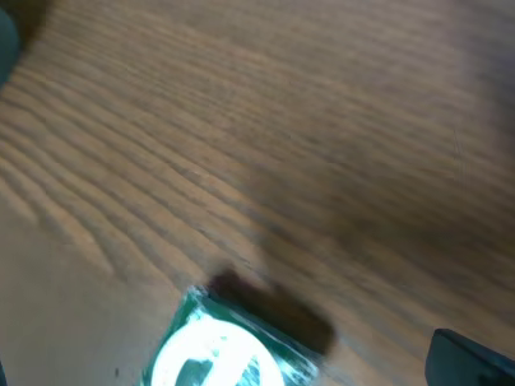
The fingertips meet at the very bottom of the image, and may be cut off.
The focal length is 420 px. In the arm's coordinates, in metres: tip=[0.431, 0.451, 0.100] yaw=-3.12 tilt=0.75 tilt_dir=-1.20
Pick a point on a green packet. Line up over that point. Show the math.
Green packet: at (224, 384)
Where the gripper would land: (263, 363)
Gap right in the picture: about -0.016 m
Gap up in the picture: about -0.009 m
Picture right, in the arm's axes = (cos(yaw), sin(yaw)) = (cos(-3.12), sin(-3.12)) = (-1.000, -0.022)
Picture up, in the arm's axes = (-sin(yaw), cos(yaw)) = (0.022, -1.000)
Move = gap right * picture right + gap up * picture up = -0.016 * (-1.000, -0.022) + (-0.009) * (0.022, -1.000) = (0.016, 0.009) m
New position = tip + move = (0.431, 0.451) + (0.016, 0.009) = (0.447, 0.460) m
Length of the move = sqrt(0.016^2 + 0.009^2) = 0.018 m
Lined up already (within 0.02 m)? 0.018 < 0.02, so yes
